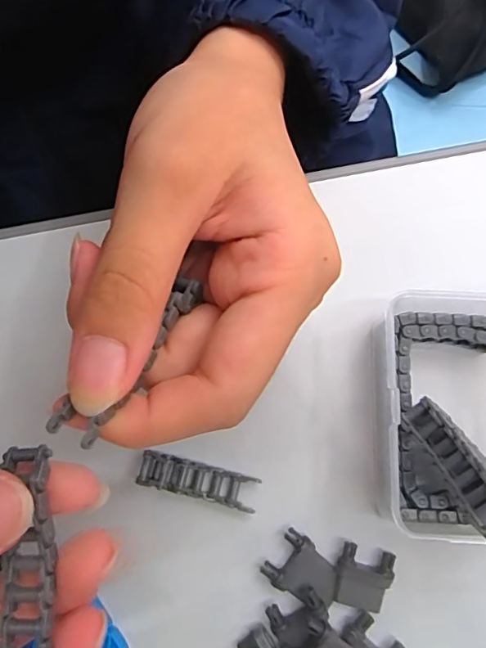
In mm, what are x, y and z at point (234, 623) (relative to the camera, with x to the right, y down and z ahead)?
(-3, 97, 162)

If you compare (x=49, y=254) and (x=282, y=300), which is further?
(x=49, y=254)

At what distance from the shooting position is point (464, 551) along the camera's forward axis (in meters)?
0.167

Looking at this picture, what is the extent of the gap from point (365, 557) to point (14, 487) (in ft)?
0.379

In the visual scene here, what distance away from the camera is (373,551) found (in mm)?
166

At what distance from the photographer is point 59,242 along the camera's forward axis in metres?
0.194

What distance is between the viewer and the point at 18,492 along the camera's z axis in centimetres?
10.5

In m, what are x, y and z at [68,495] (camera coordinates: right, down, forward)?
(-0.040, 0.039, 0.115)

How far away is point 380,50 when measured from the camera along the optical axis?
217 millimetres

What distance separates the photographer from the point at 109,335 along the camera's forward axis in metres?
0.120

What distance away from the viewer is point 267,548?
6.61 inches

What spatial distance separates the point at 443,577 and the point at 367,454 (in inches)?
1.77

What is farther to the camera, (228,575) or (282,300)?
(228,575)

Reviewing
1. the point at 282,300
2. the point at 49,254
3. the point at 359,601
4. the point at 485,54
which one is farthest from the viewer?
the point at 485,54

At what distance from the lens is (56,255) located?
0.193 m

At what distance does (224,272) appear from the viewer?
5.25 inches

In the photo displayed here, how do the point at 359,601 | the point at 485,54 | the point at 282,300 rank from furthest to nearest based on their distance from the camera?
the point at 485,54
the point at 359,601
the point at 282,300

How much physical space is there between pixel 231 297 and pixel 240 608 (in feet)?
0.343

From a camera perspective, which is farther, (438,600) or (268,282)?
(438,600)

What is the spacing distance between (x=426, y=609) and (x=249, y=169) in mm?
149

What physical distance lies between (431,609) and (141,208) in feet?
0.506

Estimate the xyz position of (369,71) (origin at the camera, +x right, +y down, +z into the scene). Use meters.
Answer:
(0.053, -0.106, 0.212)

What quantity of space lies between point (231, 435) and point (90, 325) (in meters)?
0.075
